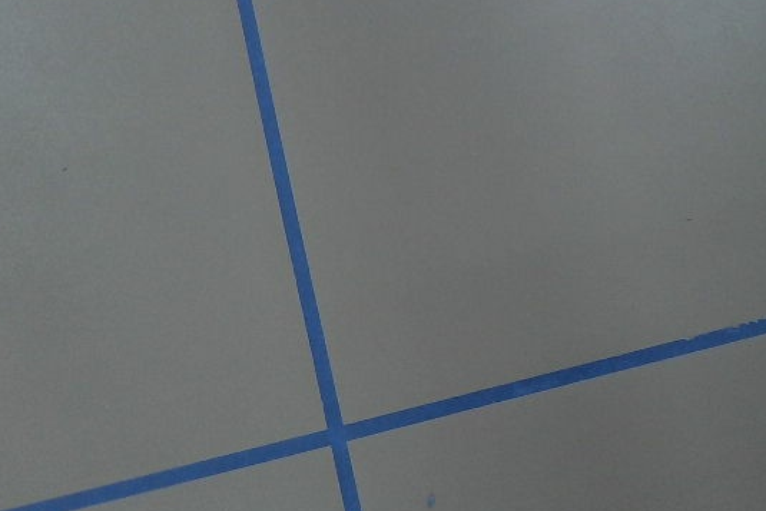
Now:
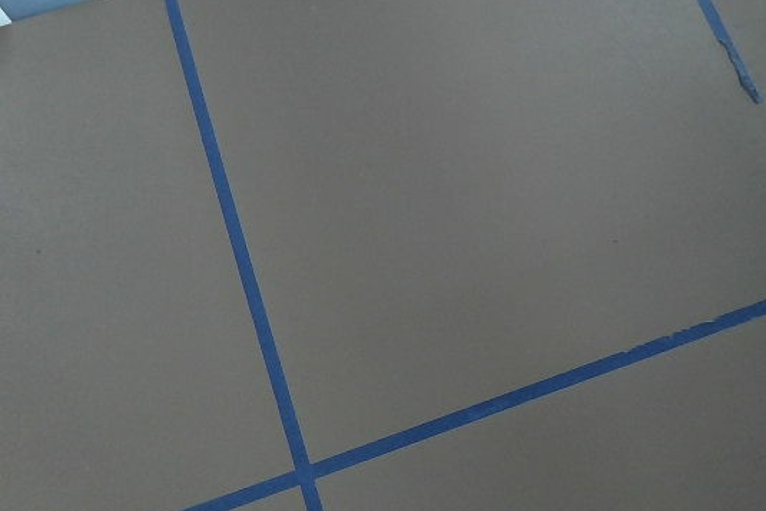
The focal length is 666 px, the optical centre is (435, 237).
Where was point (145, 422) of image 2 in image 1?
[171, 364]
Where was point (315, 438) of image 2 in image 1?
[351, 399]
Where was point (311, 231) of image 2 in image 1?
[362, 176]
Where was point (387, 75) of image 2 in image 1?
[458, 10]
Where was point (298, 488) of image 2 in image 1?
[329, 449]
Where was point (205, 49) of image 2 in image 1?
out of view
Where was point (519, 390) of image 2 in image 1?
[570, 368]
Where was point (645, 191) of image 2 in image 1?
[727, 168]
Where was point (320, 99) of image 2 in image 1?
[382, 30]
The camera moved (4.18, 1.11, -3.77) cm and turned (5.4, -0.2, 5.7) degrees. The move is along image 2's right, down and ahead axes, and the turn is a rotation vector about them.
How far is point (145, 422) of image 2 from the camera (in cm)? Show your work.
In image 1: (171, 364)
Lens distortion: small
With the camera's turn undone = (171, 364) rotated by (-5.4, 0.2, -5.7) degrees = (185, 457)
Shift in x = 185 - 145 = 40 px
Pixels from centre = 185 - 435 = -250 px
Depth = (focal length × move right - pixels from centre × move ahead) / shift = (666 × 4.18 - (-250) × (-3.77)) / 40 = (2783.88 - 942.5) / 40 = 1841.38 / 40 = 46.0 cm
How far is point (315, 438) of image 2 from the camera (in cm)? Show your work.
In image 1: (351, 399)
Lens distortion: small
With the camera's turn undone = (351, 399) rotated by (-5.4, 0.2, -5.7) degrees = (371, 475)
Shift in x = 371 - 315 = 56 px
Pixels from centre = 371 - 435 = -64 px
Depth = (focal length × move right - pixels from centre × move ahead) / shift = (666 × 4.18 - (-64) × (-3.77)) / 56 = (2783.88 - 241.28) / 56 = 2542.6 / 56 = 45.4 cm
